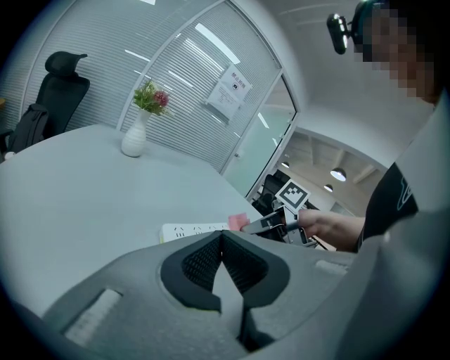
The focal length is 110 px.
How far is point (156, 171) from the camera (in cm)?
40.1
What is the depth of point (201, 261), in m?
0.07
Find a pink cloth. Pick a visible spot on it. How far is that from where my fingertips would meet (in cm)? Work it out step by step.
Where the fingertips would meet: pixel (231, 227), depth ~ 11.0 cm
Pink cloth: pixel (240, 220), depth ~ 28.4 cm
Ahead = object depth - fingertip depth = 28.4 - 11.0 = 17.4 cm
Right of the fingertips ~ 3.7 cm
Down from the fingertips ~ 6.2 cm
Distance = sqrt(ahead**2 + right**2 + down**2) = sqrt(17.4**2 + 3.7**2 + 6.2**2) = 18.8 cm
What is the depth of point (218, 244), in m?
0.10
